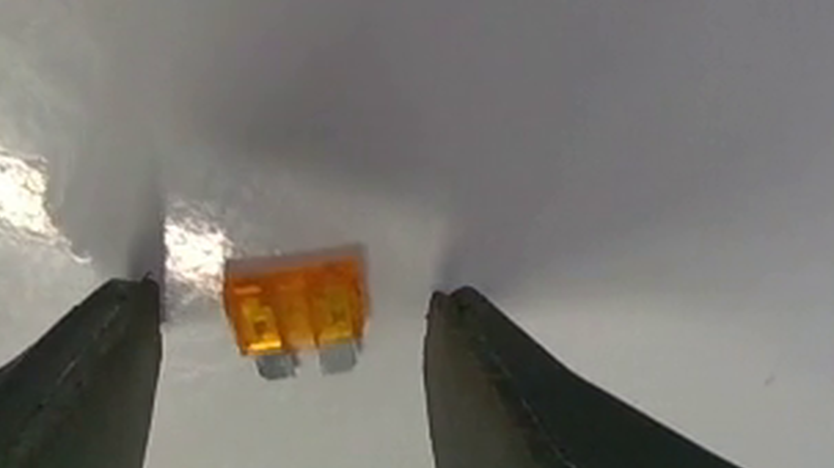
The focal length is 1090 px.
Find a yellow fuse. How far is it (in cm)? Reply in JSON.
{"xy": [293, 304], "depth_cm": 14.9}
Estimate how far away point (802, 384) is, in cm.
16.4
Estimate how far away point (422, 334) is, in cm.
15.6
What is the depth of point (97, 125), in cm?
13.7
